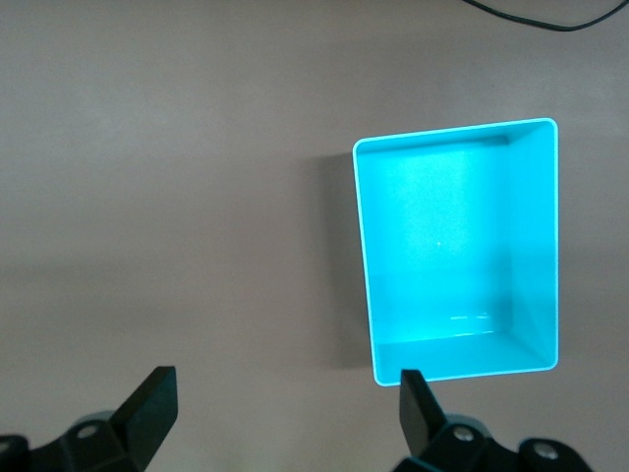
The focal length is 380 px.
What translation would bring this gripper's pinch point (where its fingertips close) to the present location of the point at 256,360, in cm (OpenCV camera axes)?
(-8.5, 13.3, 43.3)

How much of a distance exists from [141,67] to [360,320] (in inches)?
19.04

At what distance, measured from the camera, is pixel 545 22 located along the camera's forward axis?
507 millimetres

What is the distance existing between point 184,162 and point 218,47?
16.6 centimetres

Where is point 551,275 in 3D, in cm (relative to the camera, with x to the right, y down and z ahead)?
(29.6, 4.8, 47.5)

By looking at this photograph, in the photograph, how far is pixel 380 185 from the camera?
0.551 meters

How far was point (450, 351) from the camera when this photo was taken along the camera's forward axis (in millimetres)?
548

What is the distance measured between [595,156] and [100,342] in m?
0.792

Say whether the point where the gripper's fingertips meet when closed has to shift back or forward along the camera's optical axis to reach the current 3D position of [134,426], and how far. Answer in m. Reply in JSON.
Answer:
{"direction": "back", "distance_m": 0.048}

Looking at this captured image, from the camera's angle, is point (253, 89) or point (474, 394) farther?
point (474, 394)

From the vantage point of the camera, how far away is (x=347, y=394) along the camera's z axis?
603 millimetres

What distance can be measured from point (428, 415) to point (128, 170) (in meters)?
0.559

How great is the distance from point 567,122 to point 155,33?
58.6 cm

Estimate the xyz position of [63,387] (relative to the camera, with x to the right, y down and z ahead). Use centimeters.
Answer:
(-41.3, 24.5, 61.3)

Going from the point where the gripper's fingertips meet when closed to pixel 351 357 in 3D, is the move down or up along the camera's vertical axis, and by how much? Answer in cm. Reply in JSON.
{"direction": "down", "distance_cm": 12.7}

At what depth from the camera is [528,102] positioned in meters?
0.525

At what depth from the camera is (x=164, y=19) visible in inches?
20.38

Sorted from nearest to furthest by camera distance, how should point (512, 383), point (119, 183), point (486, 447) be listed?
point (486, 447)
point (119, 183)
point (512, 383)

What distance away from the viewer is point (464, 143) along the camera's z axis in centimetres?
53.5

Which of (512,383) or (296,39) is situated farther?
(512,383)

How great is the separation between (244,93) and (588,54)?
474 mm

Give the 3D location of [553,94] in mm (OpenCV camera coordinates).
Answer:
(328, -198, 522)

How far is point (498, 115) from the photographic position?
0.529 m

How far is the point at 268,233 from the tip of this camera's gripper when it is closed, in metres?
0.410

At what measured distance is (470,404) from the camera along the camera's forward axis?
0.600 m

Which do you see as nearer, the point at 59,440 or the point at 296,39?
the point at 59,440

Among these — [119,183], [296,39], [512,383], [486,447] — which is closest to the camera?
[486,447]
